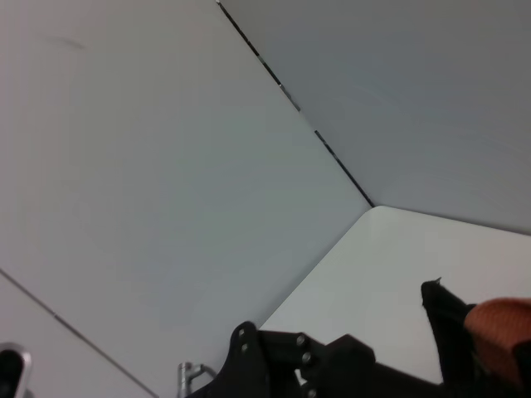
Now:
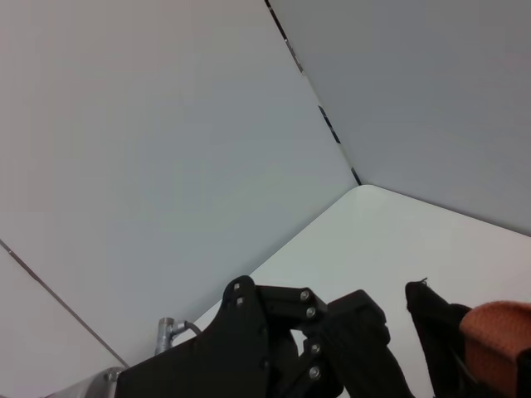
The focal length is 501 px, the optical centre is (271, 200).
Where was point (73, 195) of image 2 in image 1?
[104, 255]
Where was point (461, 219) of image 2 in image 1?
[470, 228]
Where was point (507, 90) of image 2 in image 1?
[477, 105]
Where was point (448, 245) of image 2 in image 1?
[459, 255]
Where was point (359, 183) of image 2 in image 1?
[372, 205]
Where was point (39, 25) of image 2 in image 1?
[56, 108]
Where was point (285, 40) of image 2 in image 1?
[280, 84]
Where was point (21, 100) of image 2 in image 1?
[48, 176]
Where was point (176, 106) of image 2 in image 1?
[187, 160]
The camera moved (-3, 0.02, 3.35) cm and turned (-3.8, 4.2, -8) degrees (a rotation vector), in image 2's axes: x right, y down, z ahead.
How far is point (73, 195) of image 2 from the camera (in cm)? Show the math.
In image 1: (104, 255)
Lens distortion: small
With the camera's turn undone = (104, 255) rotated by (3.8, -4.2, 8) degrees = (59, 196)
Parallax in x = 59 - 73 = -14 px
Pixels from centre = 59 - 271 = -212 px
Depth = (focal length * move right - pixels from centre * move ahead) / parallax = (501 * (-3) - (-212) * 3.35) / (-14) = (-1503 - (-710.2)) / (-14) = -792.8 / (-14) = 56.6 cm
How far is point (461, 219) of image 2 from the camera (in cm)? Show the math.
In image 1: (470, 228)
Lens distortion: small
With the camera's turn undone = (470, 228) rotated by (3.8, -4.2, 8) degrees = (425, 219)
Parallax in x = 425 - 461 = -36 px
Pixels from centre = 425 - 271 = 154 px
Depth = (focal length * move right - pixels from centre * move ahead) / parallax = (501 * (-3) - 154 * 3.35) / (-36) = (-1503 - 515.9) / (-36) = -2018.9 / (-36) = 56.1 cm
